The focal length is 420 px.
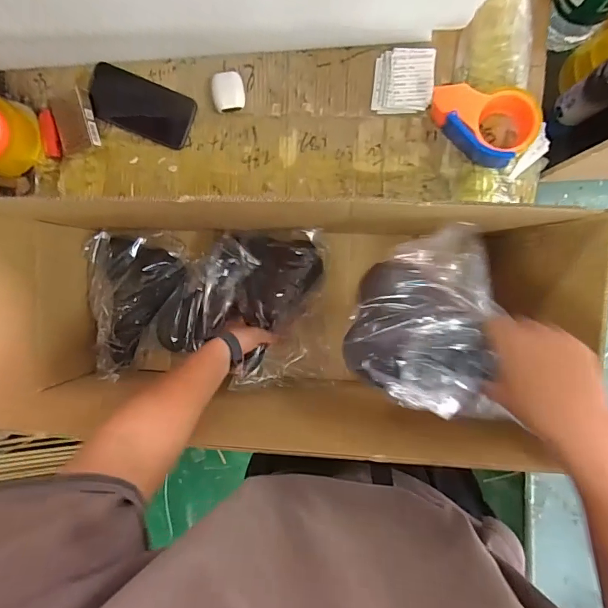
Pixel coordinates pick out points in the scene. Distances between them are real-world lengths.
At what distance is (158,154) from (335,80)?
0.969 ft

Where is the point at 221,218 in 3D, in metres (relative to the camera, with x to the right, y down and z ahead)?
(-0.120, -0.125, 0.610)

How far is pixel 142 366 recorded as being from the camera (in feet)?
2.819

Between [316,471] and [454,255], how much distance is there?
1.154 feet

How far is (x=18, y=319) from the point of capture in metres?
0.649

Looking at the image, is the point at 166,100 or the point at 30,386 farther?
the point at 166,100

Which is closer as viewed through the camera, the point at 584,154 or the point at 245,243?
the point at 584,154

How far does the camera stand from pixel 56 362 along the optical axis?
2.424 feet

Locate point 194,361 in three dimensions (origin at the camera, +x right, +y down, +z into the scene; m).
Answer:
(-0.144, 0.075, 0.548)

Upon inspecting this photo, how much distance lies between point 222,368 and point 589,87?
2.056 ft

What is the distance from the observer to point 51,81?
2.133 feet

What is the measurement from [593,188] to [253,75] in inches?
22.45

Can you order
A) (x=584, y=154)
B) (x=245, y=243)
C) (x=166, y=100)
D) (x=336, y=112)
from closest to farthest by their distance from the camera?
(x=584, y=154), (x=336, y=112), (x=245, y=243), (x=166, y=100)

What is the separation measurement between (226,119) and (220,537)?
56.8 centimetres

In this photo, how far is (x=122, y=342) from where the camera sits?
801 millimetres

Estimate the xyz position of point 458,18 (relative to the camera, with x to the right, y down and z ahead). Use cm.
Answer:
(20.5, -37.9, 55.4)

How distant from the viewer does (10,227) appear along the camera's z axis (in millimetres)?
621

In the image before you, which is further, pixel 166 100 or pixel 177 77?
pixel 166 100

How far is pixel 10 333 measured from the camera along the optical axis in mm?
636

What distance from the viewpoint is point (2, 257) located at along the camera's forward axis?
2.017 feet

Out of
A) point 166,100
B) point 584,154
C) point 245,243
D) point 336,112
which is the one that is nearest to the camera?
point 584,154

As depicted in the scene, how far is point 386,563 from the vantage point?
33.7 cm

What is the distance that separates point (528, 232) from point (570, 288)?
0.527ft
